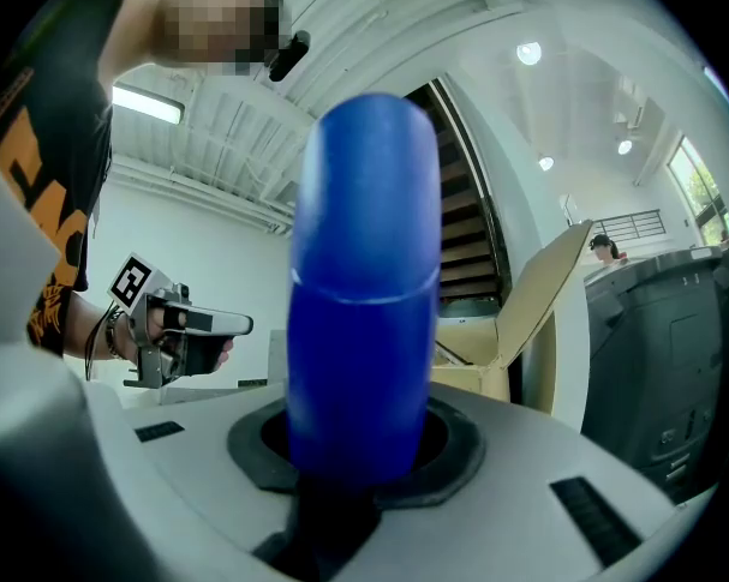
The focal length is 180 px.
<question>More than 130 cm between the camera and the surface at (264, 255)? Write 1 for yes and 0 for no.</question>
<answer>1</answer>
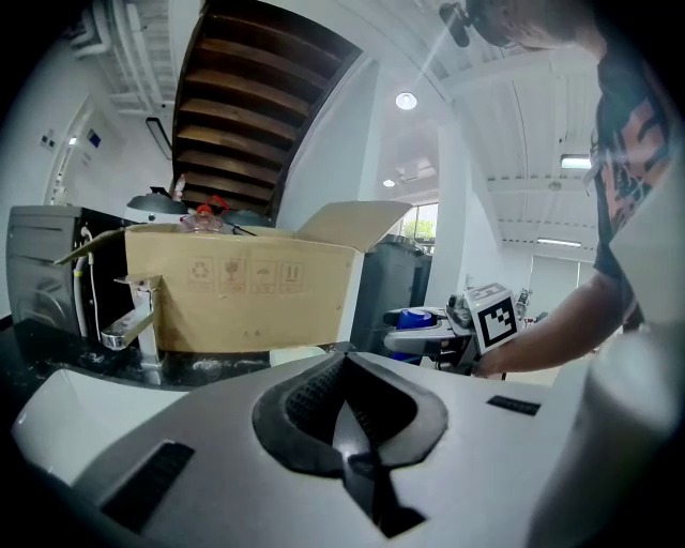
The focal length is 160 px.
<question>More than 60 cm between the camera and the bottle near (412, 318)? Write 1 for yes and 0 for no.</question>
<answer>0</answer>
